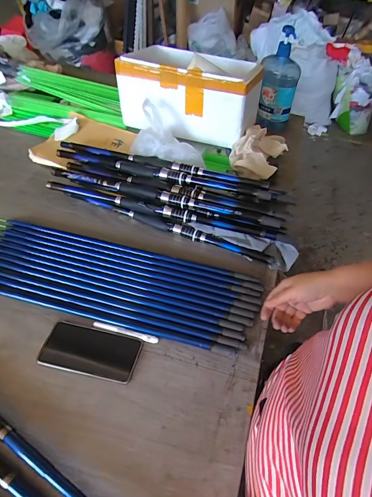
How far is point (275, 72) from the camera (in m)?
0.835
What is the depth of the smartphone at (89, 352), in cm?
51.9
